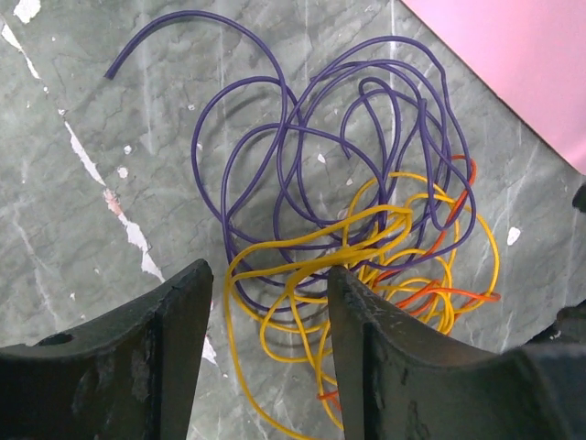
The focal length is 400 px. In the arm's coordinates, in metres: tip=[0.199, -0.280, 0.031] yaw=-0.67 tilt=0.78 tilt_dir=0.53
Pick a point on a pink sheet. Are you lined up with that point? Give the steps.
Pink sheet: pixel (539, 63)
Where the gripper would land if it went straight down: (252, 253)
Offset right in the image ≈ 0.148 m
Offset up in the image ≈ 0.089 m
Image right, in the arm's axes = (cos(yaw), sin(yaw)) = (cos(-0.67), sin(-0.67)) = (0.784, -0.621)
Image up, in the arm's axes = (-sin(yaw), cos(yaw)) = (0.621, 0.784)
Move = offset right * image right + offset up * image up = 0.148 * (0.784, -0.621) + 0.089 * (0.621, 0.784) = (0.171, -0.022) m
Target = tip + move = (0.199, -0.280) + (0.171, -0.022) = (0.370, -0.302) m
Length of the move = sqrt(0.171^2 + (-0.022)^2) = 0.172 m
Lined up (within 0.02 m)? 0.172 >= 0.02, so no
